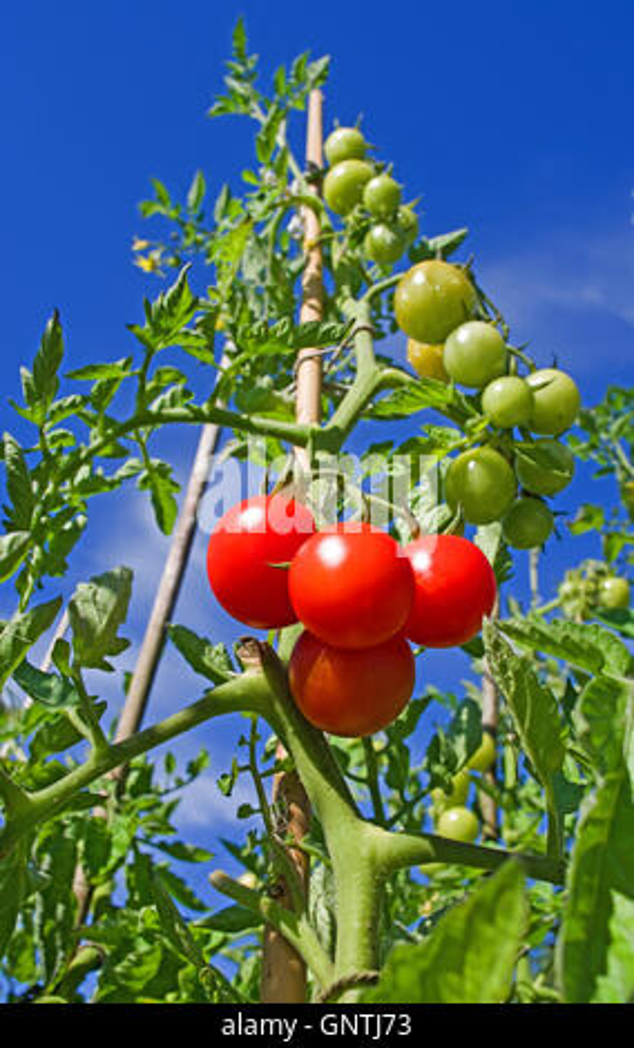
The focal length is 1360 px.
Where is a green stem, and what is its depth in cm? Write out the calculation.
Position in the image: (458, 855)
Endpoints: (376, 846), (563, 868)
Size in the image = sqrt((563 - 376)^2 + (868 - 846)^2) = 188 px
True size: about 7.8 cm
Distance from the camera = focal length * true size / size in the image = 1360 * 7.8 / 188 = 56.4 cm
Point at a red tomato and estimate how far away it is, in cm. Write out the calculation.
Position in the image: (255, 558)
Endpoints: (246, 623), (271, 496)
Size in the image = sqrt((271 - 246)^2 + (623 - 496)^2) = 129 px
True size: about 5.9 cm
Distance from the camera = focal length * true size / size in the image = 1360 * 5.9 / 129 = 62.2 cm
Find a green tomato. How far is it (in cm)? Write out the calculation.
Position in the image: (434, 299)
Endpoints: (405, 333), (460, 270)
Size in the image = sqrt((460 - 405)^2 + (333 - 270)^2) = 84 px
True size: about 4.8 cm
Distance from the camera = focal length * true size / size in the image = 1360 * 4.8 / 84 = 77.7 cm
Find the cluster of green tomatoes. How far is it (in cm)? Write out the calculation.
Position in the image: (463, 360)
Endpoints: (338, 128), (552, 529)
Size in the image = sqrt((552 - 338)^2 + (529 - 128)^2) = 455 px
True size: about 24.9 cm
Distance from the camera = focal length * true size / size in the image = 1360 * 24.9 / 455 = 74.4 cm
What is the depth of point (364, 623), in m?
0.570
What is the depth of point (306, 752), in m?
0.607
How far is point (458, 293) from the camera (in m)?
0.782
